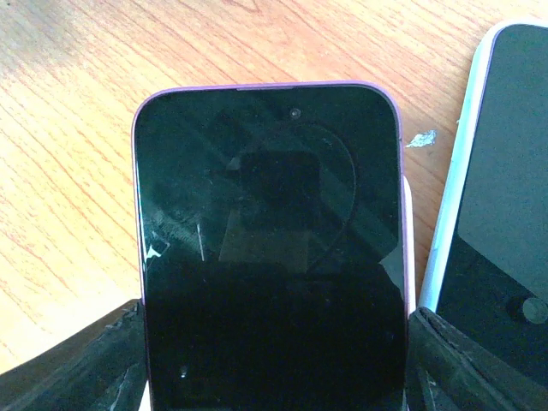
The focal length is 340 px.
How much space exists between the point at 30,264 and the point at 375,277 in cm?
13.5

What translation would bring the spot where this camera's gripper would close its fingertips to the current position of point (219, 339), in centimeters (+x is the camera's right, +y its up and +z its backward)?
(-1.6, -0.4, 0.6)

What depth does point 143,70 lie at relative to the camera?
0.510 feet

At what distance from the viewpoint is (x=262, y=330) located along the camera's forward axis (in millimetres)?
90

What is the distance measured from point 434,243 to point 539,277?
0.034 meters

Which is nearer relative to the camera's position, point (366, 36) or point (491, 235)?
point (491, 235)

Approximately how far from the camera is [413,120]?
141 millimetres

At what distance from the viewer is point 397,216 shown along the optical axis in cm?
9.1

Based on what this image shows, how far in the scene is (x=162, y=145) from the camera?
0.292 ft

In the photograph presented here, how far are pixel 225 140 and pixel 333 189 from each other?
32mm

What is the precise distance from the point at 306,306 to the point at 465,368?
39mm

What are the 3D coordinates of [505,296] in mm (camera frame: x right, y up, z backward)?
(77, -31, -110)

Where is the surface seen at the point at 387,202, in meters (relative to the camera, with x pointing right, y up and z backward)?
(0.031, 0.000, -0.091)

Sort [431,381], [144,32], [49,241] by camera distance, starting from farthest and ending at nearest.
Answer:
[144,32], [49,241], [431,381]

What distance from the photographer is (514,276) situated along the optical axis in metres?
0.111

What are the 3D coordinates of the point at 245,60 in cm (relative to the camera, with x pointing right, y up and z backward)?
(-1.3, 6.6, -15.3)

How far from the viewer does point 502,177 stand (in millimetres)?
120

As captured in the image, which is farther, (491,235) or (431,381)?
(491,235)

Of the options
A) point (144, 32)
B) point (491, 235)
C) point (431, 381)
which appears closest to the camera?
point (431, 381)

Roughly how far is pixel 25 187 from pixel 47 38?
7.7 centimetres

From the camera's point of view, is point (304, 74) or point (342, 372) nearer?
point (342, 372)

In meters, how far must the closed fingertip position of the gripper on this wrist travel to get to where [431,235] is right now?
0.071

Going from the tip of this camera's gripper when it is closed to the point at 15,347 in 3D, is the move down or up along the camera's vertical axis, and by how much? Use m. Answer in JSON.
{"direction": "down", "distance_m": 0.023}

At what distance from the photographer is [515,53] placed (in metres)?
0.132

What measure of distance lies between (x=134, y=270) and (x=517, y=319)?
137 millimetres

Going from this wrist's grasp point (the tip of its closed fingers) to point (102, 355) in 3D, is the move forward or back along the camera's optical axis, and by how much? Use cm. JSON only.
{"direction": "back", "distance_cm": 2.5}

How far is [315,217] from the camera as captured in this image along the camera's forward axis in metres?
0.091
